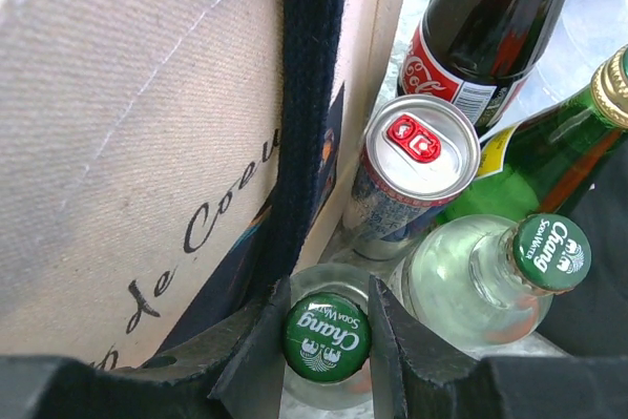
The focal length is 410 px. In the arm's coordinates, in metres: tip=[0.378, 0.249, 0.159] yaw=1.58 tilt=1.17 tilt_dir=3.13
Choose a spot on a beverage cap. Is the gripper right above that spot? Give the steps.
Beverage cap: pixel (327, 329)
Spot straight below the gripper: (325, 325)
Offset right in the image ≈ 0.000 m
Offset up in the image ≈ -0.016 m
Image right, in the arm's axes = (cos(yaw), sin(yaw)) = (cos(1.58), sin(1.58)) = (-0.009, 1.000)
Image up, in the arm's axes = (-sin(yaw), cos(yaw)) = (-1.000, -0.009)
Move = offset right × image right + offset up × image up = 0.000 × (-0.009, 1.000) + (-0.016) × (-1.000, -0.009) = (0.016, 0.000) m
New position = tip + move = (0.378, 0.249) + (0.016, 0.000) = (0.394, 0.249) m
Distance to move = √(0.016² + 0.000²) = 0.016 m
Lined up (within 0.02 m)? 0.016 < 0.02, so yes
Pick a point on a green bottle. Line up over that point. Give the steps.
Green bottle: pixel (541, 163)
Spot straight below the gripper: (325, 325)
Offset right in the image ≈ 0.097 m
Offset up in the image ≈ 0.062 m
Image right, in the arm's axes = (cos(yaw), sin(yaw)) = (cos(1.58), sin(1.58)) = (-0.009, 1.000)
Image up, in the arm's axes = (-sin(yaw), cos(yaw)) = (-1.000, -0.009)
Move = offset right × image right + offset up × image up = 0.097 × (-0.009, 1.000) + 0.062 × (-1.000, -0.009) = (-0.063, 0.096) m
New position = tip + move = (0.378, 0.249) + (-0.063, 0.096) = (0.315, 0.345) m
Distance to move = √((-0.063)² + 0.096²) = 0.115 m
Lined up before moving (within 0.02 m)? 0.115 ≥ 0.02, so no
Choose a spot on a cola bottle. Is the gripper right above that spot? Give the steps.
Cola bottle: pixel (480, 39)
Spot straight below the gripper: (325, 325)
Offset right in the image ≈ 0.059 m
Offset up in the image ≈ 0.098 m
Image right, in the arm's axes = (cos(yaw), sin(yaw)) = (cos(1.58), sin(1.58)) = (-0.009, 1.000)
Image up, in the arm's axes = (-sin(yaw), cos(yaw)) = (-1.000, -0.009)
Move = offset right × image right + offset up × image up = 0.059 × (-0.009, 1.000) + 0.098 × (-1.000, -0.009) = (-0.099, 0.058) m
New position = tip + move = (0.378, 0.249) + (-0.099, 0.058) = (0.279, 0.307) m
Distance to move = √((-0.099)² + 0.058²) = 0.115 m
Lined up (within 0.02 m)? 0.115 ≥ 0.02, so no
